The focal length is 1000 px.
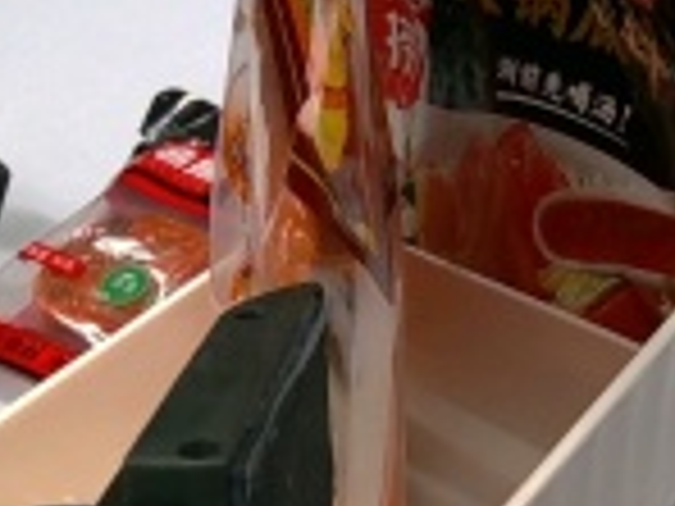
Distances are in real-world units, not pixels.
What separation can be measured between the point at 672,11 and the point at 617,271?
0.07 metres

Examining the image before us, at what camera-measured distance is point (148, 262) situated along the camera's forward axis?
36.0 cm

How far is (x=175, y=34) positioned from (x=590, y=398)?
38.1cm

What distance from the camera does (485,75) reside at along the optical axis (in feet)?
0.80

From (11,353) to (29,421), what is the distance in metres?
0.09

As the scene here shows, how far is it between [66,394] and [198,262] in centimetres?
9.9

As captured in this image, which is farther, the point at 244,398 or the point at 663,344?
the point at 663,344

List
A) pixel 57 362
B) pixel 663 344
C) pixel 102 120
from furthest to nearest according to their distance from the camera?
pixel 102 120 → pixel 57 362 → pixel 663 344

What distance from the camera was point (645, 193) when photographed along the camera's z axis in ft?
0.70

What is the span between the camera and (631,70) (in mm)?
206

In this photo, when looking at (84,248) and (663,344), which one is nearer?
(663,344)

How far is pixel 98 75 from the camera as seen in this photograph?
1.752ft

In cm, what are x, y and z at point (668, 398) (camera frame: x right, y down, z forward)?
(7.2, 3.2, 20.7)

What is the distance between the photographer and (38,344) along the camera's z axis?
34.5 cm

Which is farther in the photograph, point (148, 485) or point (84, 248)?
point (84, 248)

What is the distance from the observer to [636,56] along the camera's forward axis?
19.9 centimetres

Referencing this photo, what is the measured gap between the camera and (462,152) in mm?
260

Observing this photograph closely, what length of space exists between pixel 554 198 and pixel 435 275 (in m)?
0.04

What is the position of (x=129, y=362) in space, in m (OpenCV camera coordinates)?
(-0.055, 0.030, 0.280)

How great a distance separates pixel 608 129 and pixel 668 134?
18mm

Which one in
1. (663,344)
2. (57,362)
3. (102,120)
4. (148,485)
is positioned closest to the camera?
(148,485)

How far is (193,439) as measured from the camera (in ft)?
0.24

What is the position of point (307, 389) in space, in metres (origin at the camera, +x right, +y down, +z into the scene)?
(-0.002, 0.012, 0.089)
